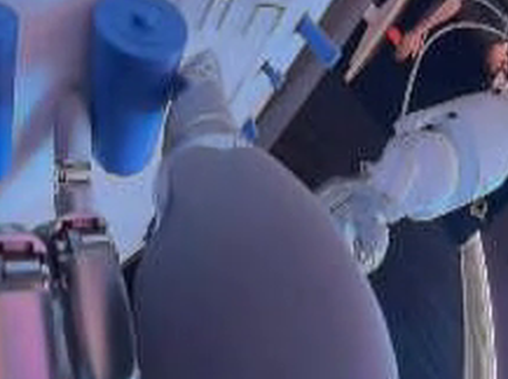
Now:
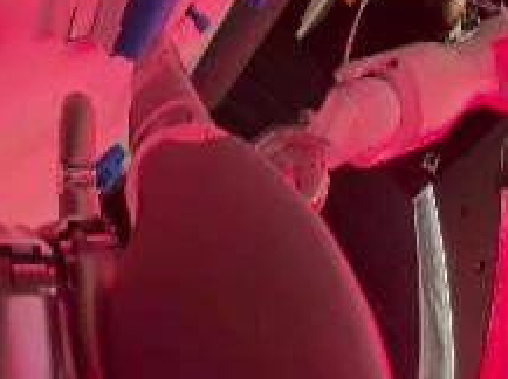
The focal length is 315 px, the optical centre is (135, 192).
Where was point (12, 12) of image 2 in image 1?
hidden
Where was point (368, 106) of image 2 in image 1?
[426, 158]
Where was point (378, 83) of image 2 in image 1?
[435, 135]
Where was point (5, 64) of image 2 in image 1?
hidden
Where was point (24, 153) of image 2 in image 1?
[111, 198]
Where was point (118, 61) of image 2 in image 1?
hidden
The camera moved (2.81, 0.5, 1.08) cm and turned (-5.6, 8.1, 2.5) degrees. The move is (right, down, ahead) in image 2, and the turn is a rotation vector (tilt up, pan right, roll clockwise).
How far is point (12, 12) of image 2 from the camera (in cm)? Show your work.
Match in image 1: hidden, so can't triangulate
Depth ≈ 12.6 cm
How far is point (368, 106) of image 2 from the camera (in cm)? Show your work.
Match in image 1: (426, 158)
Lens distortion: too large to triangulate
Depth ≈ 32.5 cm
